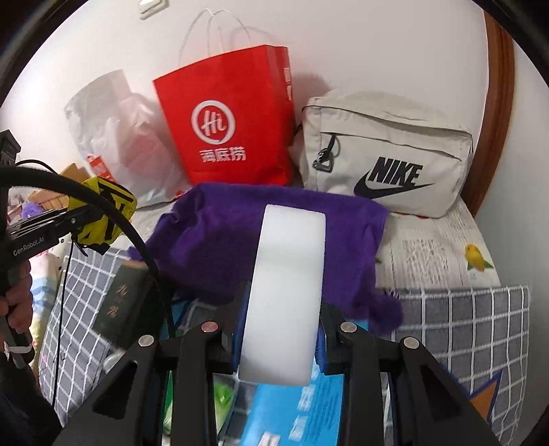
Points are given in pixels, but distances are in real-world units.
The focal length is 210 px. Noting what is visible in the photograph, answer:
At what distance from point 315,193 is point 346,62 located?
0.955 ft

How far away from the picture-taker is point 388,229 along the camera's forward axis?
0.319 metres

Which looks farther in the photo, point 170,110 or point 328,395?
point 170,110

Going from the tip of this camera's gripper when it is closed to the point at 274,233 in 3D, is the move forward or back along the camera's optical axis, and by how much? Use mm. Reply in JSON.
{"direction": "back", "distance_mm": 29}

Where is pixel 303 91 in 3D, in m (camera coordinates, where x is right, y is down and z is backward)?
(0.052, -0.300, -0.371)

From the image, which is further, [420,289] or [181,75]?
[181,75]

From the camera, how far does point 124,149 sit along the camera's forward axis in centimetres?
30.6

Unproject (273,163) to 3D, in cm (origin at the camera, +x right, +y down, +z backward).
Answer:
(-1.1, -12.2, -35.4)

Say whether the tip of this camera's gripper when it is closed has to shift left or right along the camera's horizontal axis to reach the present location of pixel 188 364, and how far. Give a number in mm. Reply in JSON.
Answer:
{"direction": "left", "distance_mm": 31}

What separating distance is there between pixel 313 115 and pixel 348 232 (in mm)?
201

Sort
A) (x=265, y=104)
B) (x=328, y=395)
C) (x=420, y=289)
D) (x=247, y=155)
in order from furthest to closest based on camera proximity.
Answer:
(x=247, y=155)
(x=265, y=104)
(x=420, y=289)
(x=328, y=395)

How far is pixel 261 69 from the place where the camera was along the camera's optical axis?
0.780 feet

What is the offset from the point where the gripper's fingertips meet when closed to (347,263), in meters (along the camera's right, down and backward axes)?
(0.092, 0.005, -0.147)

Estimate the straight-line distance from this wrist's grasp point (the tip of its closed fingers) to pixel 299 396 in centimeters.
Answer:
9.6

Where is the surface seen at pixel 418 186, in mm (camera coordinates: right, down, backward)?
(230, -77, -289)

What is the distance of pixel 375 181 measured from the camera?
0.303 m

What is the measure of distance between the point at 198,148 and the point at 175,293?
26.8 cm

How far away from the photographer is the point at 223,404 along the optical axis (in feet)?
0.510

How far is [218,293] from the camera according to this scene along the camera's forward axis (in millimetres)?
235

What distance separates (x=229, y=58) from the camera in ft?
0.747

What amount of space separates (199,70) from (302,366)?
1.262 feet

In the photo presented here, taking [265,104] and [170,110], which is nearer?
[265,104]

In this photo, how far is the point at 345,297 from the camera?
23.6 centimetres

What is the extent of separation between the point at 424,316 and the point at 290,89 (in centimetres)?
42.0

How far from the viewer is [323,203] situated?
13.37 inches

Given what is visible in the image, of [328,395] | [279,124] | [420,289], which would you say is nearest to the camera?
[328,395]

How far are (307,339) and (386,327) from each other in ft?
0.590
